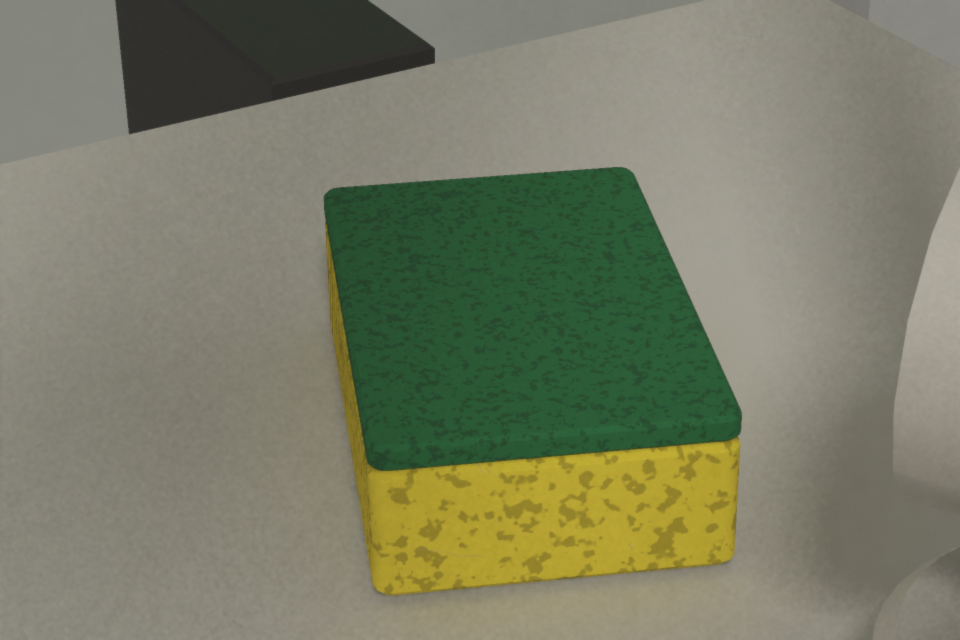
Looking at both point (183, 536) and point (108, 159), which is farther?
point (108, 159)

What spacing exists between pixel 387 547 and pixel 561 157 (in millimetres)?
207

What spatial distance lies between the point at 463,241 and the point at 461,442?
8.2 centimetres

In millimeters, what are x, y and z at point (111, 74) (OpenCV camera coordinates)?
(-417, -278, 2496)

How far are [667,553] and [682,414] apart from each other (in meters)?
0.031

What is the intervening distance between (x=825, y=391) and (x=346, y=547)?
0.122 meters

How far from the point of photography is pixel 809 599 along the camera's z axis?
0.440m

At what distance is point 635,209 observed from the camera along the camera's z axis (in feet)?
1.667

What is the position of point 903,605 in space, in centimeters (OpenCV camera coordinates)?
(7.3, 4.9, 38.1)

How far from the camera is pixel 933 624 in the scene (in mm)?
376

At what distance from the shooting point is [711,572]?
0.448 meters

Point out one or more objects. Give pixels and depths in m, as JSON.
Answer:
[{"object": "sponge", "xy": [525, 383], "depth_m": 0.442}]

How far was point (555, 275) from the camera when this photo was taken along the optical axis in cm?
48.1

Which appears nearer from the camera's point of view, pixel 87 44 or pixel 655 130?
pixel 655 130

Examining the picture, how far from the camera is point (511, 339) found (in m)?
0.458

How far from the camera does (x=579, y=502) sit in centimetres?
43.5

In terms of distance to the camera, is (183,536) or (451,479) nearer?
(451,479)

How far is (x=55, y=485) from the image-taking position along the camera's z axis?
47.8cm
